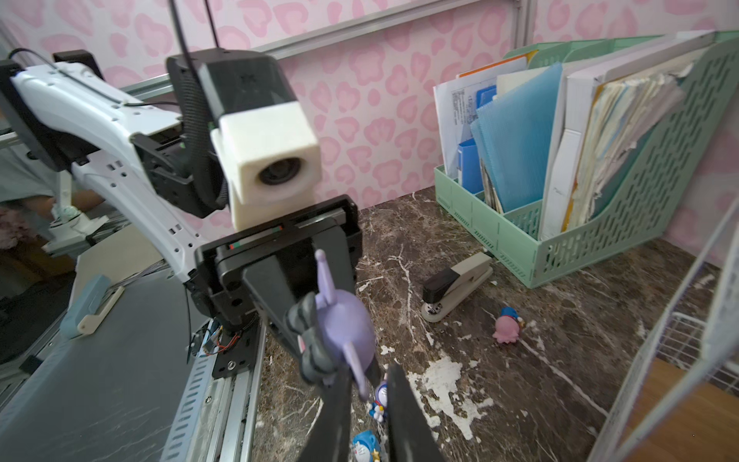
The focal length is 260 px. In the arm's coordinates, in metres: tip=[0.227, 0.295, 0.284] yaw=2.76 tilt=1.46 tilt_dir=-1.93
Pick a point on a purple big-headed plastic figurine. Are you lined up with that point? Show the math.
Purple big-headed plastic figurine: at (343, 324)
Where the gripper would land, going straight down: (370, 384)
Gap right in the image ≈ -0.009 m
Gap up in the image ≈ 0.018 m
Image right, in the arm's axes = (cos(yaw), sin(yaw)) = (cos(2.76), sin(2.76)) = (-0.928, 0.372)
Image up, in the arm's axes = (-sin(yaw), cos(yaw)) = (-0.372, -0.928)
Move = gap right · image right + gap up · image up = -0.009 · (-0.928, 0.372) + 0.018 · (-0.372, -0.928) = (0.002, -0.020) m
Target = tip + move = (0.227, 0.295) + (0.002, -0.020) = (0.229, 0.275) m
Distance to move = √(0.002² + (-0.020)²) = 0.02010 m
Lined up (within 0.02 m)? 0.02010 ≥ 0.02, so no
